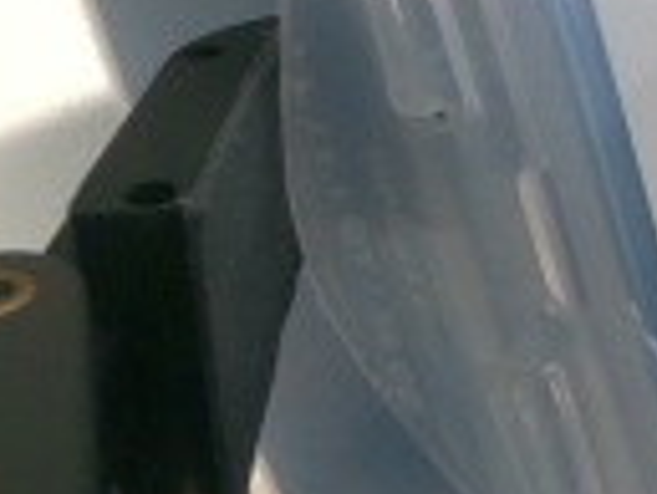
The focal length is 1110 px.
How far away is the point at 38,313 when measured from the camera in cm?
7.7

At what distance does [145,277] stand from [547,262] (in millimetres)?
50

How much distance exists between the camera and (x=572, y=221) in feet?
0.368

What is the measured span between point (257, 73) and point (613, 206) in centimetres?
3.8

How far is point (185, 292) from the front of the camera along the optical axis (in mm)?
82

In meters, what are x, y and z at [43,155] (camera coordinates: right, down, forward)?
(-0.102, -0.034, 0.415)

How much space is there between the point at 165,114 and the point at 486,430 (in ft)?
0.205

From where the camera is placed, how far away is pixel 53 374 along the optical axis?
71 millimetres

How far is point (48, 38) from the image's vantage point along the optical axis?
44.8 cm

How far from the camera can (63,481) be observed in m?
0.063

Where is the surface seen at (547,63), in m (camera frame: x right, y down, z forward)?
(0.021, -0.018, 0.105)

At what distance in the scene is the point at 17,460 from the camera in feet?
0.213

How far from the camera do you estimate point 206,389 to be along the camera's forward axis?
84mm

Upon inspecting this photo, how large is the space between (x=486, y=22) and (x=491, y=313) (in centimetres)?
3.5

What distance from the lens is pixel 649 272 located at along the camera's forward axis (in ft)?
0.380

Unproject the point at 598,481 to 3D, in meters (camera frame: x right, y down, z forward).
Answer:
(0.033, 0.028, 0.134)

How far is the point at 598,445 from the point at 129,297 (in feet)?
0.228
